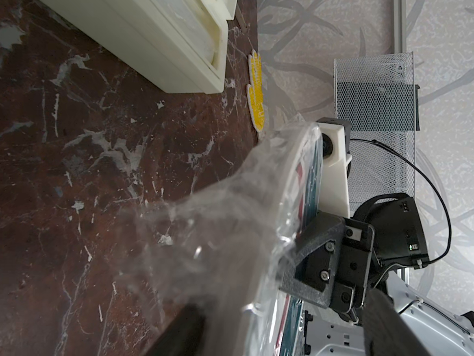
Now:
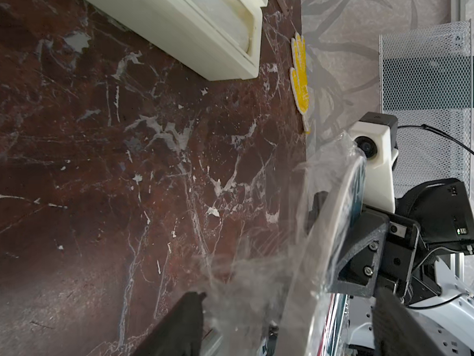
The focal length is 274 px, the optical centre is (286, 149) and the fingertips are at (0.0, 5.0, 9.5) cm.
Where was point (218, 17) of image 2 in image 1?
[184, 24]
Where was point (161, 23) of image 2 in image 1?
[120, 24]
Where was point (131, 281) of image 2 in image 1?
[65, 337]
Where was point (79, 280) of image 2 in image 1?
out of view
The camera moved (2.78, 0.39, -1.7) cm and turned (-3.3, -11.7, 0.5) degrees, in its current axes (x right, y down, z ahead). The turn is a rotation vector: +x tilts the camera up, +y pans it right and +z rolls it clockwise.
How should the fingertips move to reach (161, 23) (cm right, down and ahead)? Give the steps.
Match in image 1: (120, 24)
Lens distortion: small
Corrected for the turn = (120, 24) rotated by (3.3, 11.7, -0.5) degrees = (185, 19)
Shift in x = 185 − 161 = 24 px
Pixels from centre = 185 − 286 = -101 px
Depth = (focal length × move right − pixels from centre × move ahead) / shift = (274 × 2.78 − (-101) × (-1.7)) / 24 = (761.72 − 171.7) / 24 = 590.02 / 24 = 24.6 cm
Right of the camera ≈ -11.3 cm
Down from the camera ≈ -10.6 cm
Offset = (right, down, depth) − fingertips = (-11.3, -10.6, 24.6) − (0.0, 5.0, 9.5) = (-11.3, -15.6, 15.1) cm
Between the fingers? no
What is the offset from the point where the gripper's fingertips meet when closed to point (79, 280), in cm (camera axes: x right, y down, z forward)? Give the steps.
Match in image 1: out of view, so can't triangulate
Estimated depth ≈ 22.8 cm
Right of the camera ≈ -17.4 cm
Down from the camera ≈ 10.3 cm
Offset = (right, down, depth) − fingertips = (-17.4, 10.3, 22.8) − (0.0, 5.0, 9.5) = (-17.4, 5.3, 13.3) cm
Between the fingers? no
